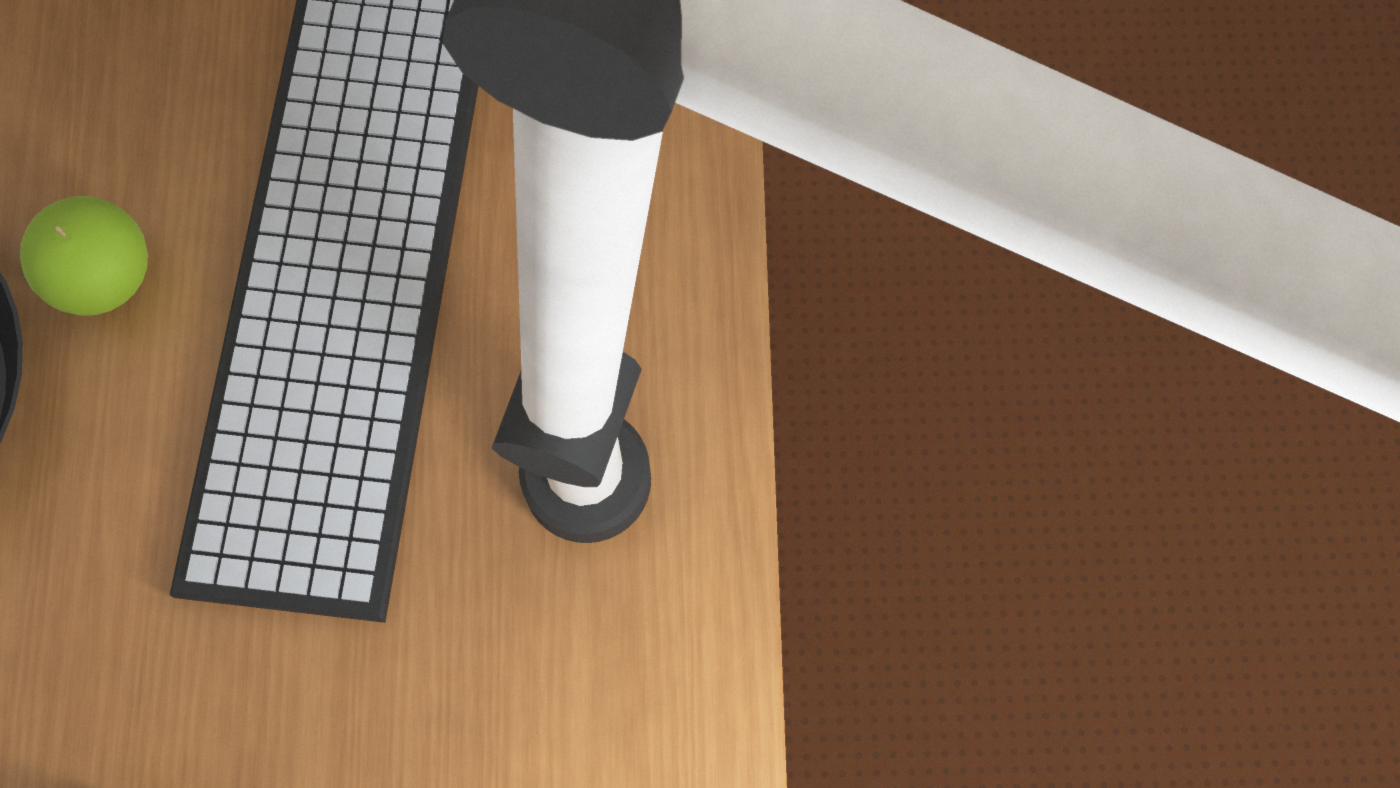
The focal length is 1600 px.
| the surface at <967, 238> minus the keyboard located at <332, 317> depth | 836 millimetres |
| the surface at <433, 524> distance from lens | 991 millimetres |
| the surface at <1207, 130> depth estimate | 1888 millimetres |
